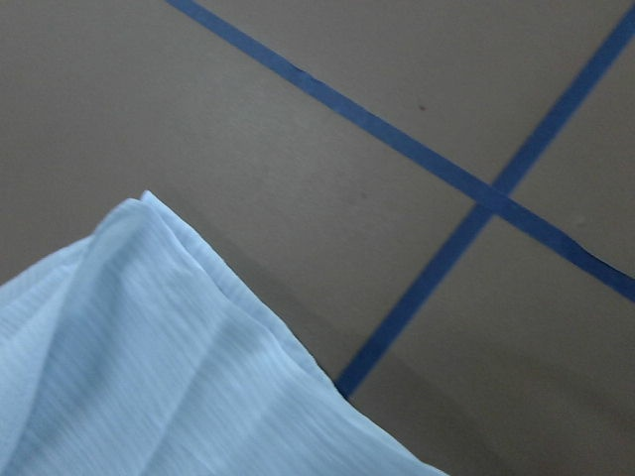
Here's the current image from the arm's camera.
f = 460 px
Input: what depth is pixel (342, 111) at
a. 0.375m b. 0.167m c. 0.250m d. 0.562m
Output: c. 0.250m
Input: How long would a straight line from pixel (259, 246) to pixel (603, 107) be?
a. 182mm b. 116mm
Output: a. 182mm
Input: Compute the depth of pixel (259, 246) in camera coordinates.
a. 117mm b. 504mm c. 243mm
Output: c. 243mm
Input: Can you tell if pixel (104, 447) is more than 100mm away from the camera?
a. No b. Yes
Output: b. Yes
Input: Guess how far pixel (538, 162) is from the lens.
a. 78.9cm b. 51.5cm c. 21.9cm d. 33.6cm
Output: c. 21.9cm
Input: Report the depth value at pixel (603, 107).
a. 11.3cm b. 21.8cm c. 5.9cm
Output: b. 21.8cm
